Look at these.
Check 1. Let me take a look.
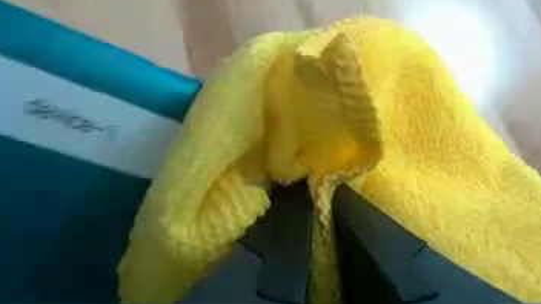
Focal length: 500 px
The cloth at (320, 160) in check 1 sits ten centimetres from the camera.
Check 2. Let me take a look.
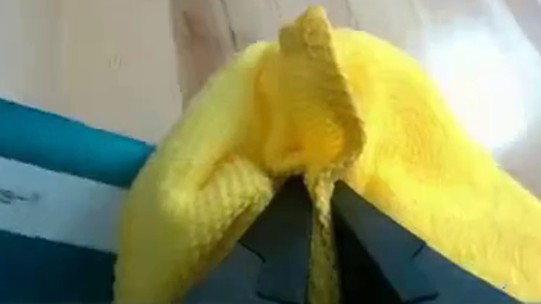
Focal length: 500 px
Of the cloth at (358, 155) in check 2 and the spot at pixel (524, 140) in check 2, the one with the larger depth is the spot at pixel (524, 140) in check 2.
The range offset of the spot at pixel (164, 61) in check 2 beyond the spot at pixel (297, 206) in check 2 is eleven centimetres.
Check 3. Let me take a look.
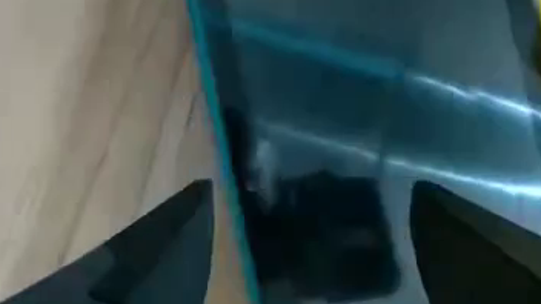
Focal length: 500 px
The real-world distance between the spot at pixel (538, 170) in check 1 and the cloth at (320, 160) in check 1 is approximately sixteen centimetres.
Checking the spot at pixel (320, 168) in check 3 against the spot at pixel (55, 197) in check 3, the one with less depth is the spot at pixel (320, 168) in check 3.
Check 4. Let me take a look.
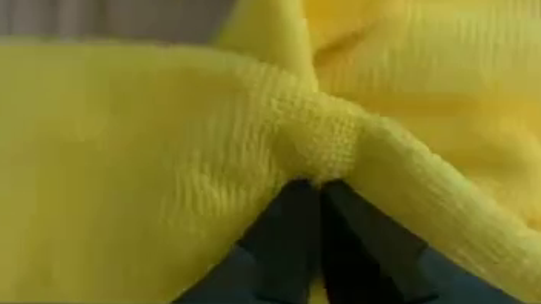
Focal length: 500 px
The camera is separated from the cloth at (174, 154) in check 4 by ten centimetres.
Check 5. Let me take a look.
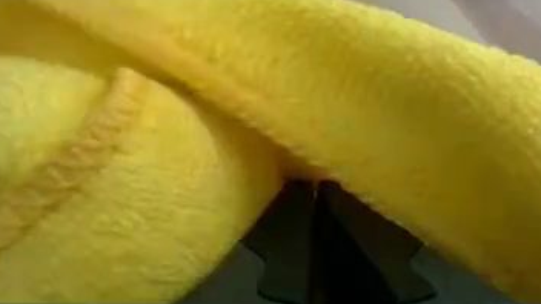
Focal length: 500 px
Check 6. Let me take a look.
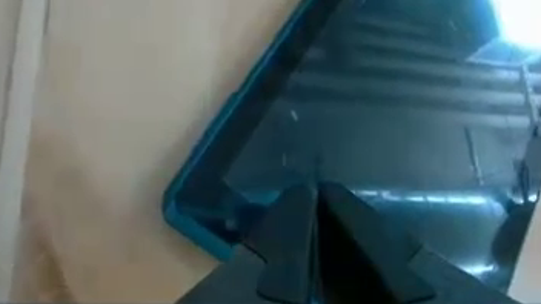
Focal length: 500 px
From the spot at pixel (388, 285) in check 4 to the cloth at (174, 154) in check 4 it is five centimetres.
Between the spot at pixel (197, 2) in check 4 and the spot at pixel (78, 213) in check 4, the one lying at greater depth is the spot at pixel (197, 2) in check 4.
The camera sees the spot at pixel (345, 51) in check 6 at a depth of eighteen centimetres.
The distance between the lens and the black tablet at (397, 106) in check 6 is eighteen centimetres.
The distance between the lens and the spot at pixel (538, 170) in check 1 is twenty-two centimetres.
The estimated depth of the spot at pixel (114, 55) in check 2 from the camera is twenty centimetres.
